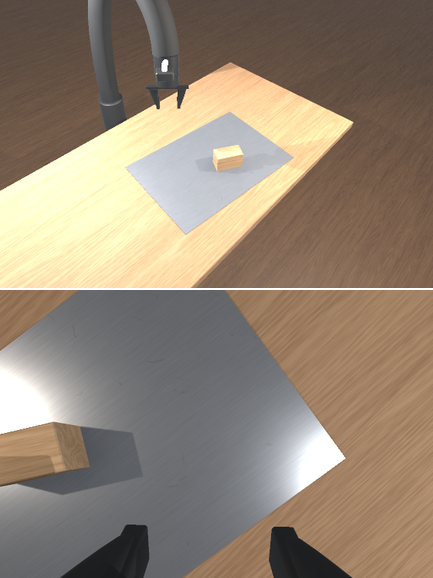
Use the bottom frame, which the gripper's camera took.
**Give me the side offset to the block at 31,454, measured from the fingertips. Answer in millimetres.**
157 to the left

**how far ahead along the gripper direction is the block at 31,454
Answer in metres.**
0.150

